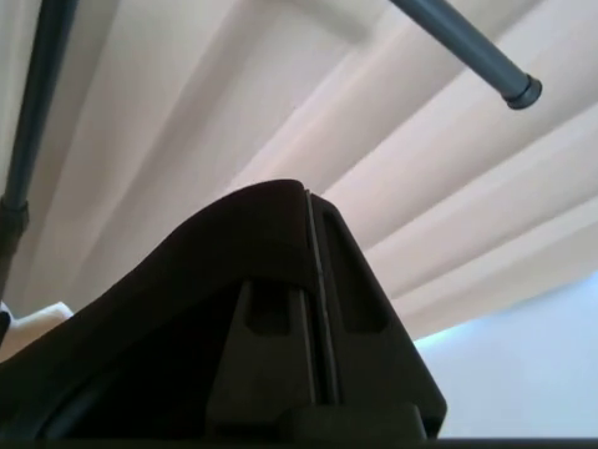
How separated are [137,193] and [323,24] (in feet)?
1.597

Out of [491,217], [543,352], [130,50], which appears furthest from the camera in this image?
[543,352]

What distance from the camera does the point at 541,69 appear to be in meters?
0.542

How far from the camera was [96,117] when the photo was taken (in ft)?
1.830

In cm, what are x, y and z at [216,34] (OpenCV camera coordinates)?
(-11.0, -25.0, 52.8)

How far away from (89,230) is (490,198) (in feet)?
2.653

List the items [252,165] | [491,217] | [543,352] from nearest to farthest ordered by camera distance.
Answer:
[252,165] → [491,217] → [543,352]

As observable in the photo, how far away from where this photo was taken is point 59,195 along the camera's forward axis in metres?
0.679

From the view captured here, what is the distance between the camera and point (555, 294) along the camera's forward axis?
962 mm

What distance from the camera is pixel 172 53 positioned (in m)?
0.538

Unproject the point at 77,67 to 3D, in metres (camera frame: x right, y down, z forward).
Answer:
(-0.283, -0.200, 0.499)

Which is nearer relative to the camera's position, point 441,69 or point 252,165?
point 441,69

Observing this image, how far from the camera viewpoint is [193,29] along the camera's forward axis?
1.701 ft

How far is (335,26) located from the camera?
0.487 m

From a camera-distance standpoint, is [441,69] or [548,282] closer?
[441,69]

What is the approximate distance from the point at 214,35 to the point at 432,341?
0.984 meters

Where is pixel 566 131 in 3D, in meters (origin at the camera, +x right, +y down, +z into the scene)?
(0.392, -0.137, 0.628)

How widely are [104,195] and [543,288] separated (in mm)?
985

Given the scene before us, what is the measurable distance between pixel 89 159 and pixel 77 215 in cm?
19.4

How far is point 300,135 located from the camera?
2.045 ft

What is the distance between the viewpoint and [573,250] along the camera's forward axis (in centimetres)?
88.5

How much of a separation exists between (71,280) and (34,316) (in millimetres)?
178

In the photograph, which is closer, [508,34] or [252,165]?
[508,34]
